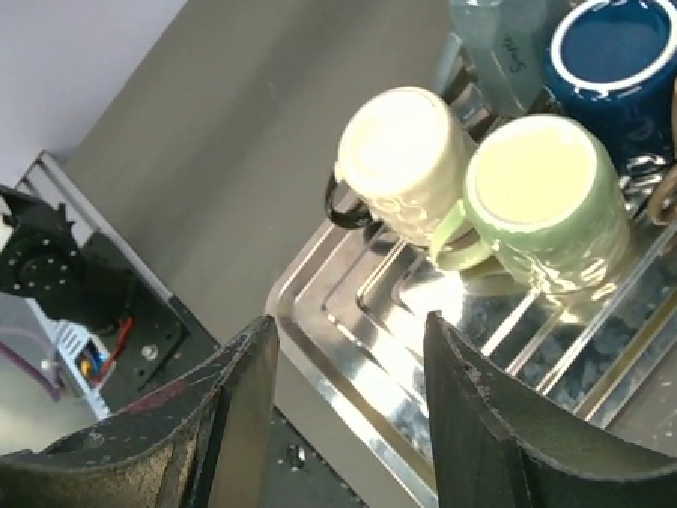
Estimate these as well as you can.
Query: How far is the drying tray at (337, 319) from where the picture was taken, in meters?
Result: Roughly 0.46 m.
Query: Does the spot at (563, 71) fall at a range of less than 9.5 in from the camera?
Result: No.
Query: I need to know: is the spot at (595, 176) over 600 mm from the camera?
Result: No.
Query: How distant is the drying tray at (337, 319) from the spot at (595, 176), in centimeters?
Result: Roughly 23 cm.
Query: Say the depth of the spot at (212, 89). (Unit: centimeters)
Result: Roughly 65 cm.
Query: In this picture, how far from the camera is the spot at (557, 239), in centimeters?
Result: Roughly 31 cm.
